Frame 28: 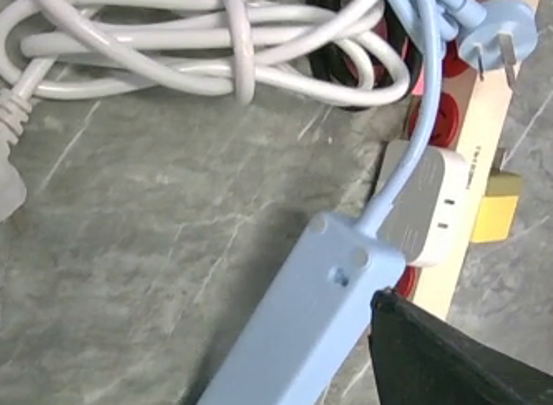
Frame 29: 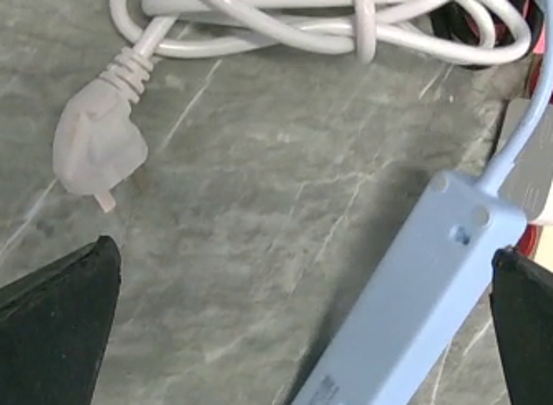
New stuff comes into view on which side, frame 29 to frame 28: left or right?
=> right
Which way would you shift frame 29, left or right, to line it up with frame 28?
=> left
